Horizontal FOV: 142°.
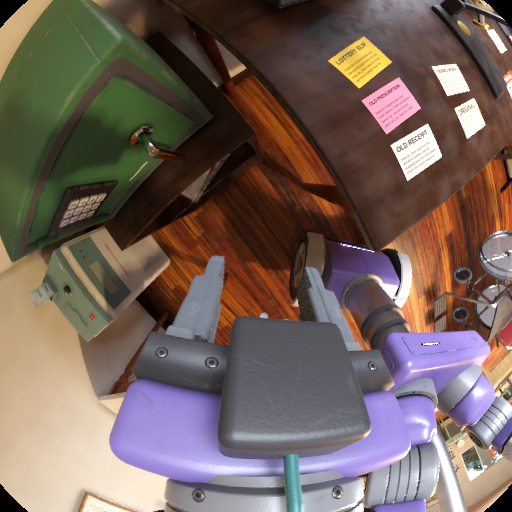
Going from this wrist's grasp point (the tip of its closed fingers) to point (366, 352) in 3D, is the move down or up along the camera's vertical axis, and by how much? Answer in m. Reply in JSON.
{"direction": "down", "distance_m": 0.024}

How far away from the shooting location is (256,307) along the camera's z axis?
124.0 cm

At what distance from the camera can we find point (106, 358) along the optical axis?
793mm

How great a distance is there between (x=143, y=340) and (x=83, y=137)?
1.254 m

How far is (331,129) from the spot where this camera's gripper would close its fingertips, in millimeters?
199

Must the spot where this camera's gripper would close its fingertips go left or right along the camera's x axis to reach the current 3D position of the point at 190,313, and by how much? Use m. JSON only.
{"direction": "left", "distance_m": 0.036}

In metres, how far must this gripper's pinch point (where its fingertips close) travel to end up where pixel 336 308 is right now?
0.064

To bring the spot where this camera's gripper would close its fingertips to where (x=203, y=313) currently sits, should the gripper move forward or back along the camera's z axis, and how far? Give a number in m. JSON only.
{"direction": "back", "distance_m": 0.062}

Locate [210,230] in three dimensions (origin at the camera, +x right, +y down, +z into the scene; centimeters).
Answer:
(-24.3, -13.6, 108.0)

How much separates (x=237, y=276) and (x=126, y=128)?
1.017m

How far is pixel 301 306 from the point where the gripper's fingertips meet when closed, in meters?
0.037

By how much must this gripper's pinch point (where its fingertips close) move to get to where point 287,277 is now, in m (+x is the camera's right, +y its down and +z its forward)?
(0.172, 0.105, 0.994)

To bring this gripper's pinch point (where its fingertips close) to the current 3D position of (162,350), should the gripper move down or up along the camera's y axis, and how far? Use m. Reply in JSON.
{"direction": "down", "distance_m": 0.016}

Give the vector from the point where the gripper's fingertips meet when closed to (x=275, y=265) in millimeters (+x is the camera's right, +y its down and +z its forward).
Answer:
(102, 36, 972)

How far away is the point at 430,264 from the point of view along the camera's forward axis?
1056mm

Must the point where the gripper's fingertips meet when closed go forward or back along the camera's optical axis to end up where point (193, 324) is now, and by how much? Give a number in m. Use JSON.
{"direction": "back", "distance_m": 0.071}

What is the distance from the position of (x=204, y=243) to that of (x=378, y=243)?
3.175 ft

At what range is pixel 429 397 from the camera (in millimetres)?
215

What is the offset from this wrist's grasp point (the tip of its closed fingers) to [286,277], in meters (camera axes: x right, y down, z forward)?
(0.167, 0.105, 0.995)

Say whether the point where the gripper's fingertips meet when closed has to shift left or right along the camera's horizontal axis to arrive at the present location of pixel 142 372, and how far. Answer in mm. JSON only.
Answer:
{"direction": "left", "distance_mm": 41}
